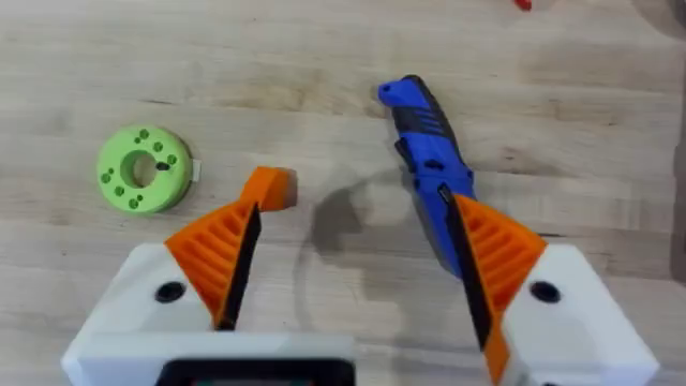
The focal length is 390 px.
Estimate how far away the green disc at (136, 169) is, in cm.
37.1
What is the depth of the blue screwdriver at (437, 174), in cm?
34.9
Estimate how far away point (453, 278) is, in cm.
38.7
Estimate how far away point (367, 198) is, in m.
0.39
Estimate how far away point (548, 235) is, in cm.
38.5
